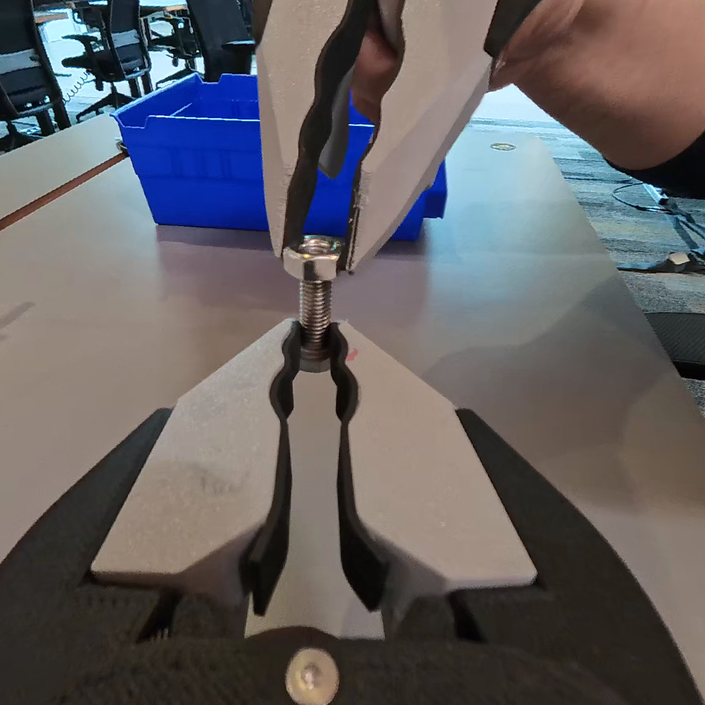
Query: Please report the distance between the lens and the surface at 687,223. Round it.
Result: 2.37 m
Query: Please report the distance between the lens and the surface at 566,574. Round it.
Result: 0.07 m
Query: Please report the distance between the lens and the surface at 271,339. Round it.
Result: 0.12 m
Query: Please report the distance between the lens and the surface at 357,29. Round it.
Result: 0.14 m
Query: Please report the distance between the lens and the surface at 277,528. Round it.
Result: 0.07 m
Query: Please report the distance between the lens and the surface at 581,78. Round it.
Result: 0.23 m
